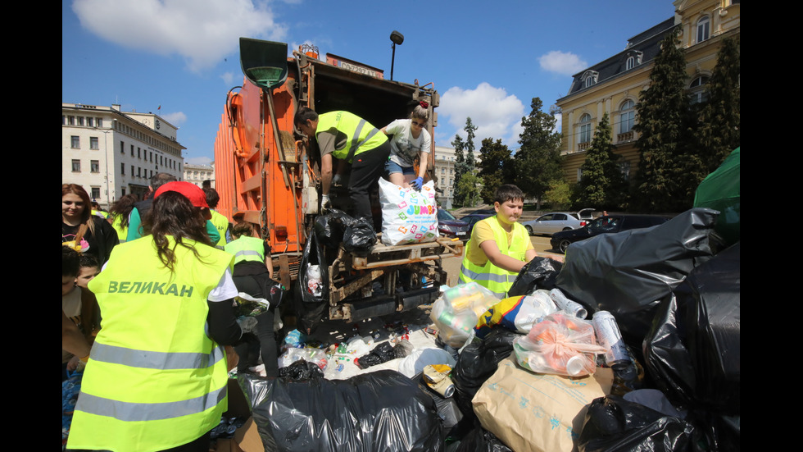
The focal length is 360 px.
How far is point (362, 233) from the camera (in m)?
3.06
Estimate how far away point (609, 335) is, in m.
1.53
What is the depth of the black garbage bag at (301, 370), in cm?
271.5
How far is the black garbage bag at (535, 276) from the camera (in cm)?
223.4
